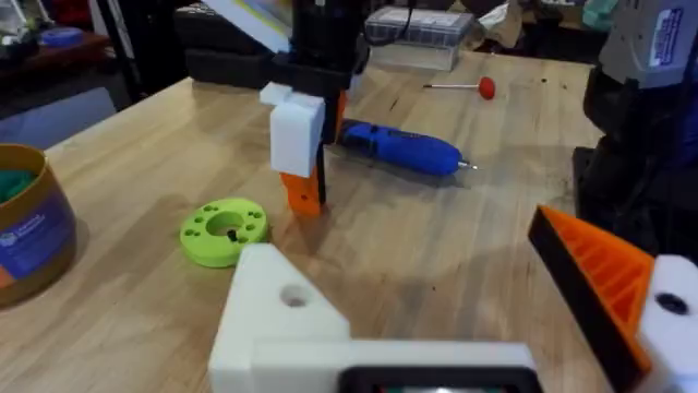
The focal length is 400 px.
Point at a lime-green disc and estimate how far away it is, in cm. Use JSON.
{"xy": [224, 231], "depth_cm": 42.1}
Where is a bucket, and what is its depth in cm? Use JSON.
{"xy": [27, 230], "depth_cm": 32.9}
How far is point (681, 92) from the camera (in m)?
0.333
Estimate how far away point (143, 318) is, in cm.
34.0
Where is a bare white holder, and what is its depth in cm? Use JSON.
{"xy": [289, 318], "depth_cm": 12.3}
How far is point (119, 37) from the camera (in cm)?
209.3
